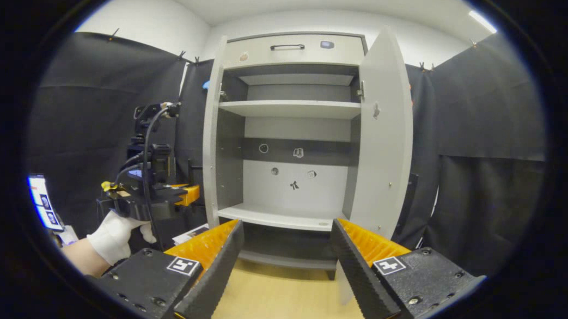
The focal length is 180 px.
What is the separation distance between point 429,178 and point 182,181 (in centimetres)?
175.8

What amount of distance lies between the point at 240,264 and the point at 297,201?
48.4cm

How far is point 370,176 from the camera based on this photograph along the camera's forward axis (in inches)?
15.78

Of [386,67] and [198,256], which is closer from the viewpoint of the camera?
[198,256]

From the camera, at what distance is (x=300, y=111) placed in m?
0.634

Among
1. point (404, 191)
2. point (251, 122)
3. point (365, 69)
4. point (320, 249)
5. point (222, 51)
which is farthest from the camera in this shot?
point (251, 122)

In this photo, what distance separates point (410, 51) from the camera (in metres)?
0.865

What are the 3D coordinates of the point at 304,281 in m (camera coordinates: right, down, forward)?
(0.091, 0.621, 0.598)

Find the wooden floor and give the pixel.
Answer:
[284, 304]

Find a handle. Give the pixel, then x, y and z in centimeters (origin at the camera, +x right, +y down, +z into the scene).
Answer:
[286, 47], at (0.9, -44.9, 49.6)

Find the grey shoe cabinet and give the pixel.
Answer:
(289, 110)

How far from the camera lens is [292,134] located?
0.877 metres

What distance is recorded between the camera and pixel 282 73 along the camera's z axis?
0.612 meters

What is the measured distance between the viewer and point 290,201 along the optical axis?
0.921 meters

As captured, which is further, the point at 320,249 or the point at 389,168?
the point at 320,249

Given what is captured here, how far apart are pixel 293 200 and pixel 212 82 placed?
0.748 meters

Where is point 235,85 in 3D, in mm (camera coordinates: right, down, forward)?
(-216, -373, 689)

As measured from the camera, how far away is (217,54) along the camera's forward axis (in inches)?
19.76

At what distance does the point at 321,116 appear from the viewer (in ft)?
2.374

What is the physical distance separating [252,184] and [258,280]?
576 mm

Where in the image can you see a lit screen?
(42,208)
